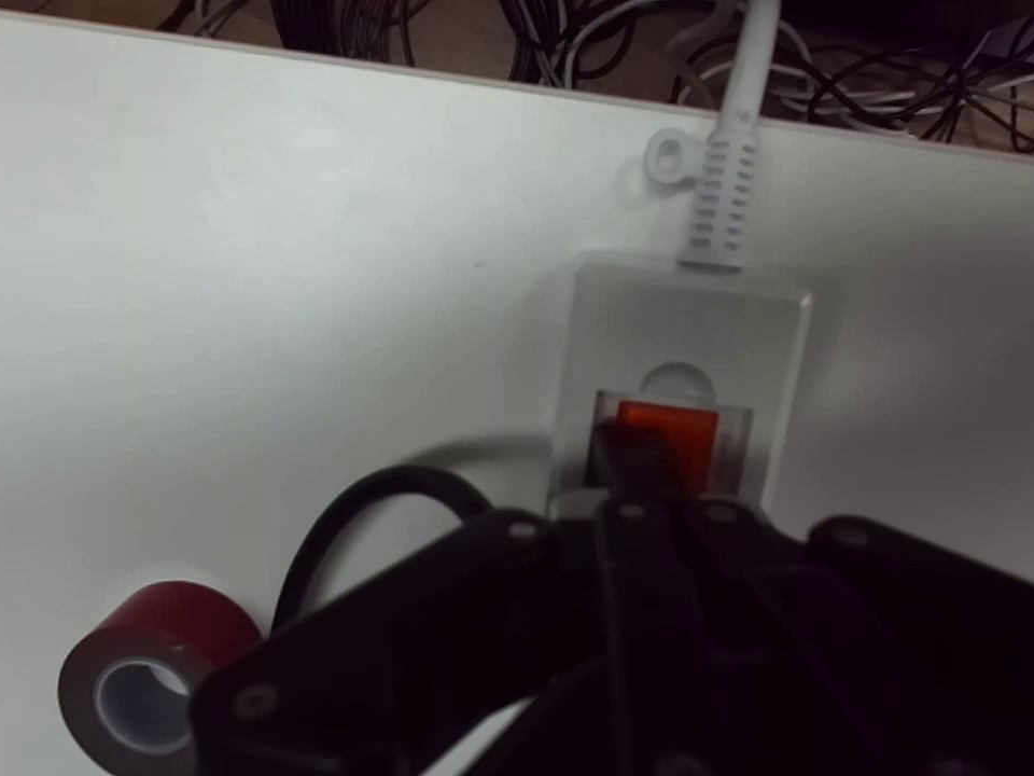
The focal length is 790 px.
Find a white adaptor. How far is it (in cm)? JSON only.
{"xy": [685, 337], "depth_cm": 17.7}
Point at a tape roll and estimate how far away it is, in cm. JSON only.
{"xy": [178, 632], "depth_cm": 21.3}
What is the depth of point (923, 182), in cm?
18.6
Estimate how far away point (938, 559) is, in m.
0.115
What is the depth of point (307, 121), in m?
0.196
